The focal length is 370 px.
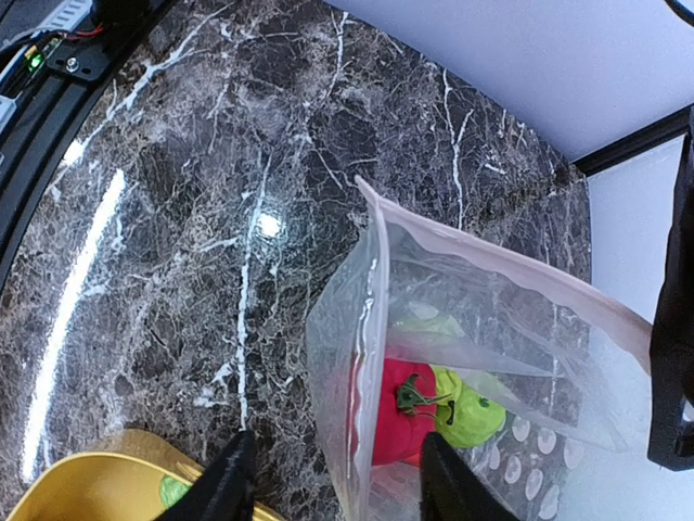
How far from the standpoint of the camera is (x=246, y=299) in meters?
0.301

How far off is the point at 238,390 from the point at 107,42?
358 millimetres

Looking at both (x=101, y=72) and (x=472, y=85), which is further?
(x=472, y=85)

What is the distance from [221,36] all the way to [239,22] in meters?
0.033

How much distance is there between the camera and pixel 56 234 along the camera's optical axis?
0.805 ft

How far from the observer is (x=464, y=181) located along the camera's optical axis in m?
0.431

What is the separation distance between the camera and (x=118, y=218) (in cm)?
27.0

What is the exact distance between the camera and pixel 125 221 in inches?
10.70

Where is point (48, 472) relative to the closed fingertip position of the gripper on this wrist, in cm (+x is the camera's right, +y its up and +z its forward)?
(-14.2, -5.2, 3.0)

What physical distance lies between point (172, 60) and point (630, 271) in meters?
0.697

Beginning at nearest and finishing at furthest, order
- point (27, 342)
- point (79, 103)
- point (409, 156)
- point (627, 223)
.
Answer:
point (27, 342) → point (79, 103) → point (409, 156) → point (627, 223)

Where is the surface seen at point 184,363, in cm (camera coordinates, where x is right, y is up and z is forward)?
(-12.0, -8.0, 27.0)

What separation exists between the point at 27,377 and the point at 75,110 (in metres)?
0.238

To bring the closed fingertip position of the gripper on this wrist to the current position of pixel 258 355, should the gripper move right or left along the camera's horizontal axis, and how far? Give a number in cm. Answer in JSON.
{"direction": "left", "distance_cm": 6.5}

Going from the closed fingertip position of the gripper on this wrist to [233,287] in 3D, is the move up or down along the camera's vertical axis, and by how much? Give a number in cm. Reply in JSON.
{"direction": "up", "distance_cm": 3.1}

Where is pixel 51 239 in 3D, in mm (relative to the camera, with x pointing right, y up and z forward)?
(-235, 18, 243)

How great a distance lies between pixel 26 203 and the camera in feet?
0.778

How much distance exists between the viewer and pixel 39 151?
0.812ft

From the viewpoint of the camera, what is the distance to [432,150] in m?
0.420

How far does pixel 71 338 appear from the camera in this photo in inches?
9.30

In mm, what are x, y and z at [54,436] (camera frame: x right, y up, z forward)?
(-223, -139, 212)

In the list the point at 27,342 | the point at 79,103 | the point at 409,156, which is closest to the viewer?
the point at 27,342

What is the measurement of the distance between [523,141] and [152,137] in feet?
1.669

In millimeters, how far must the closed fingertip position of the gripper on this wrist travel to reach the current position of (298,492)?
241

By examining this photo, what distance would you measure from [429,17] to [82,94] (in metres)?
0.453

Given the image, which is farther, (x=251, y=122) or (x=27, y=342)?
(x=251, y=122)

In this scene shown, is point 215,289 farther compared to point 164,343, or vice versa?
point 215,289
